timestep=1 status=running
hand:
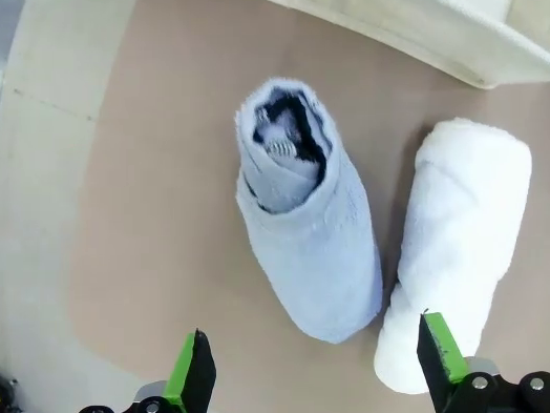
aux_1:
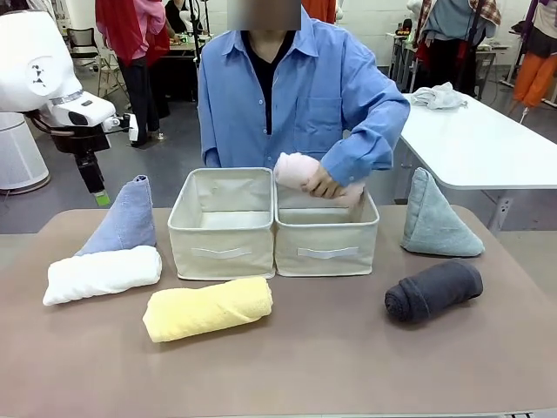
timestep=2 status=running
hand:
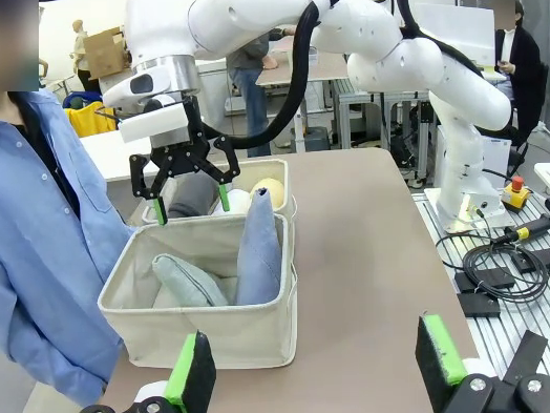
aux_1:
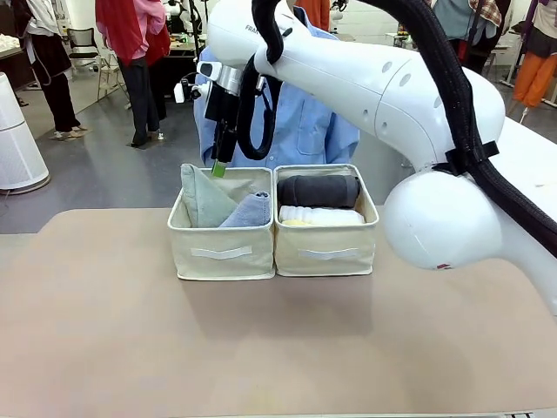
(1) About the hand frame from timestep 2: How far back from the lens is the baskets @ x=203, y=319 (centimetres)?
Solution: 49.0
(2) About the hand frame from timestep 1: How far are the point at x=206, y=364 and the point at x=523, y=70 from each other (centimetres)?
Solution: 21.4
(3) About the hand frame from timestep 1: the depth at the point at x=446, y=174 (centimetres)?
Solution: 22.3
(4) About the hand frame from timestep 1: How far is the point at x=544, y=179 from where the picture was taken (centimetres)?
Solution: 27.9
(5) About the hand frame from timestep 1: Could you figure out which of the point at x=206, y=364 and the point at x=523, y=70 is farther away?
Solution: point at x=523, y=70
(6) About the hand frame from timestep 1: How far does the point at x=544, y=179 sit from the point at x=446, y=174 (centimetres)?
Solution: 14.2
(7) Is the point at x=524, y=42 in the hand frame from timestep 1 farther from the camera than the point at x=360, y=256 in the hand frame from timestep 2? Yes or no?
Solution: no
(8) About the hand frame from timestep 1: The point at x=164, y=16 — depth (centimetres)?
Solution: 28.3
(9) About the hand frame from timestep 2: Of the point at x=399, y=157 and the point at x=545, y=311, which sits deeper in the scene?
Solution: point at x=399, y=157
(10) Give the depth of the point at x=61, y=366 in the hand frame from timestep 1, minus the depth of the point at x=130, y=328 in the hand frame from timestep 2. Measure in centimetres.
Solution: 106.6
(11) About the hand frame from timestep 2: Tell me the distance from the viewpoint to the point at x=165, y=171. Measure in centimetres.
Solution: 49.1
